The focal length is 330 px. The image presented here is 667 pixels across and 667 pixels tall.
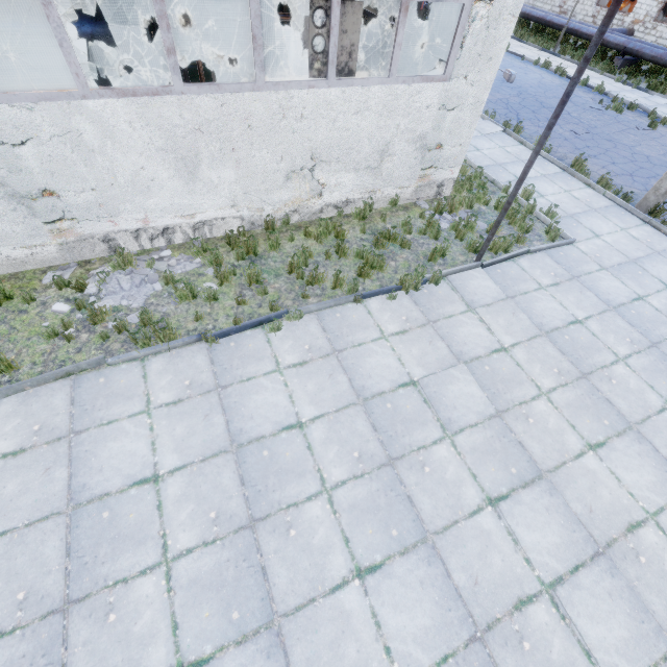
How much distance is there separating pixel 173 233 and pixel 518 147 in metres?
11.9

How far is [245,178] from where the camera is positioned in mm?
6754

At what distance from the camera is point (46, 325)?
567cm

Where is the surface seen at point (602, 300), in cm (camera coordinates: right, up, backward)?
(584, 71, -723)

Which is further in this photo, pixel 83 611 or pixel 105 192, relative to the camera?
pixel 105 192

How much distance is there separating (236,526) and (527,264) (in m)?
7.91

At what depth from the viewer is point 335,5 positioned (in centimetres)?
528

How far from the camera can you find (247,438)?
4.79 meters

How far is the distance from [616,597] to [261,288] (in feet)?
21.8

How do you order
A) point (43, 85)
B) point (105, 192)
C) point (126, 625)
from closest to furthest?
point (126, 625) < point (105, 192) < point (43, 85)

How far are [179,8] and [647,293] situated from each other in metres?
27.6

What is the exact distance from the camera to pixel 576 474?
191 inches

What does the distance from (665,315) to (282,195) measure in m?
8.62

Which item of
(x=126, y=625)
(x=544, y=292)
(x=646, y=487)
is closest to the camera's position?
(x=126, y=625)

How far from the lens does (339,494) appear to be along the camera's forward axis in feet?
14.5

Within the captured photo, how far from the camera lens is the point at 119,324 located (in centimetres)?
559

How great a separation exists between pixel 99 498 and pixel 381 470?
3644mm

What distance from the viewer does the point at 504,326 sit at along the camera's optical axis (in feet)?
21.3

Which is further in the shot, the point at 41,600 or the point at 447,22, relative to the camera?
the point at 447,22

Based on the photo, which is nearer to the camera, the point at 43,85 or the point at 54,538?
the point at 54,538

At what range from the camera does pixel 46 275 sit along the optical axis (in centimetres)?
635

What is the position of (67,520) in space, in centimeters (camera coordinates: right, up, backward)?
(-320, -225, -401)

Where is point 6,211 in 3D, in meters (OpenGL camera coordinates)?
(-5.45, 2.04, -5.57)
